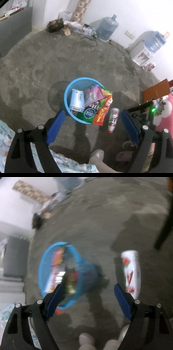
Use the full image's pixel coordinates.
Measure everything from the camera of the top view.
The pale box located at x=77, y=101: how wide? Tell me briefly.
It's about 3.0 in across.

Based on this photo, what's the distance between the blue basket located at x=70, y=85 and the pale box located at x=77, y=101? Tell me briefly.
~3.5 in

